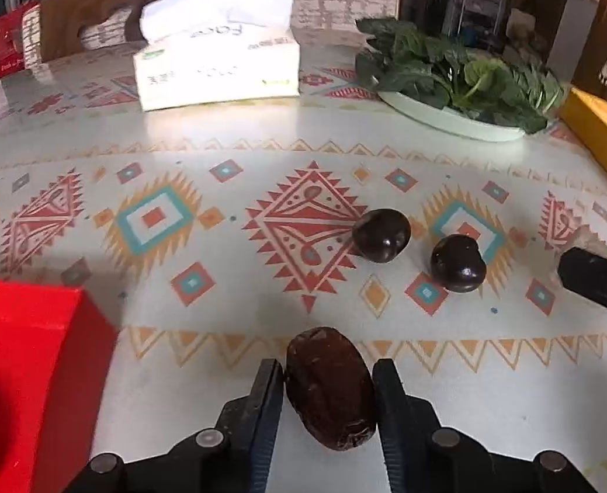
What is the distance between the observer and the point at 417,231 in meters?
0.195

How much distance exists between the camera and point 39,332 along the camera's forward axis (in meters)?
0.140

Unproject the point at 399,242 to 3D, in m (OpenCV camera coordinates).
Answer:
(0.046, -0.002, 0.167)

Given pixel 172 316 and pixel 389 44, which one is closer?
pixel 172 316

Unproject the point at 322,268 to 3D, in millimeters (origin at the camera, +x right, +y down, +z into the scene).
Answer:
(9, 11, 176)

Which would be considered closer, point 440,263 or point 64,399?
point 64,399

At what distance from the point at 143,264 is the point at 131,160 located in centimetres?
10.7

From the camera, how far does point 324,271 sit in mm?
174

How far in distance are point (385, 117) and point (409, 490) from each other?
28.2cm

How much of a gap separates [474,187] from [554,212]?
6.8 cm

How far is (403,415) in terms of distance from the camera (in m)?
0.080

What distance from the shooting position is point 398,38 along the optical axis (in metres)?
0.299

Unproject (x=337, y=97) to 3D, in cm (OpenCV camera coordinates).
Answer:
(2.9, -13.7, 30.9)

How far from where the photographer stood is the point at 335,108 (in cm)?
29.2

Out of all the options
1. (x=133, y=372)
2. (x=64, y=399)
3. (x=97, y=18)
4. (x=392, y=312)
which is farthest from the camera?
(x=97, y=18)

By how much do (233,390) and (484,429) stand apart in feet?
0.343

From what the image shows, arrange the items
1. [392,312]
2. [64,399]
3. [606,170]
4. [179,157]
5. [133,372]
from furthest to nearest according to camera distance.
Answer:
[606,170]
[179,157]
[392,312]
[133,372]
[64,399]

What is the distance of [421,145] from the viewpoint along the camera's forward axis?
0.852 ft

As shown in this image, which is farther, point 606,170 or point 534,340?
point 606,170

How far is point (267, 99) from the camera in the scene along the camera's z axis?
0.988ft

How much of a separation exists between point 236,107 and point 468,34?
380.4 centimetres

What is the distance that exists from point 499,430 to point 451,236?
0.093 metres

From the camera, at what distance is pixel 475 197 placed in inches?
8.69
